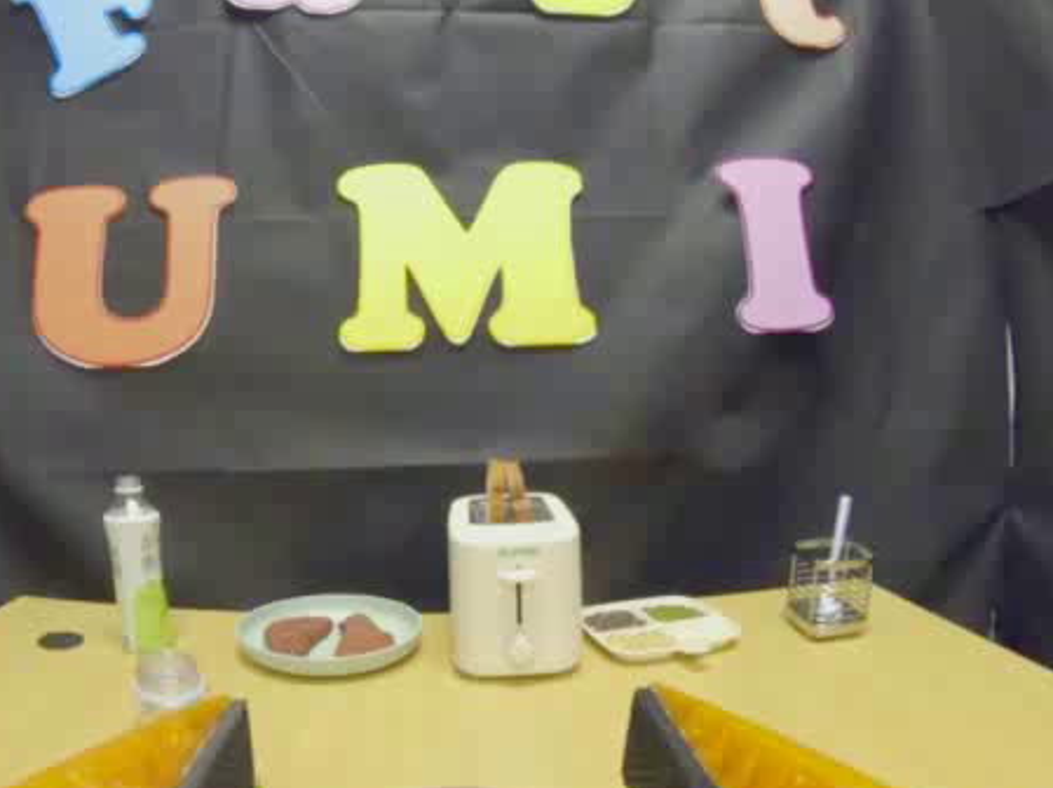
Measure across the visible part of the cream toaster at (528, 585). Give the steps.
Real size ≈ 11.9 cm
Edges: (451, 585), (580, 585)
Apparent size = 580 - 451 = 129 px
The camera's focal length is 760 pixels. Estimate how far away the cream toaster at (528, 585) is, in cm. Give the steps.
Depth = focal length × real size / apparent size = 760 × 11.9 / 129 = 70.1 cm
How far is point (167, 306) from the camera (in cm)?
97.4
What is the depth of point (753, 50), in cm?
101.5
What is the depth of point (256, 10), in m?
0.995
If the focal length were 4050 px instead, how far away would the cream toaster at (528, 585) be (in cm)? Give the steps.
Depth = focal length × real size / apparent size = 4050 × 11.9 / 129 = 373.6 cm
